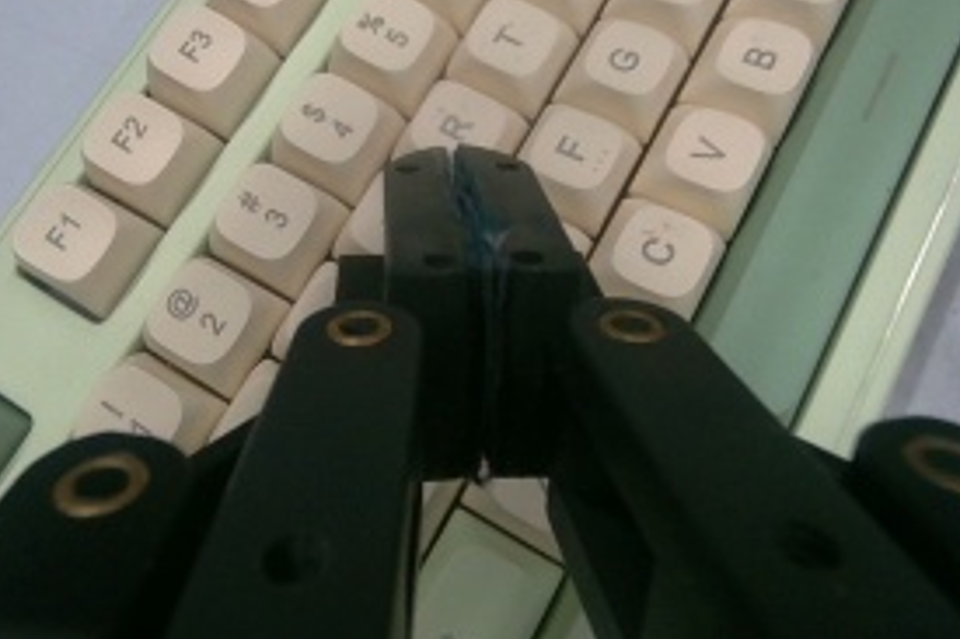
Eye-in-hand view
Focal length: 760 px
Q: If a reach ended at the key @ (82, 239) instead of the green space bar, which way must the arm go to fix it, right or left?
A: right
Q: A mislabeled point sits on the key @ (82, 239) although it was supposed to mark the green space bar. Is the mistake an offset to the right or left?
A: left
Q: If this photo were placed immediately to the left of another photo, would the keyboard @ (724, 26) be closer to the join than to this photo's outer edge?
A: yes
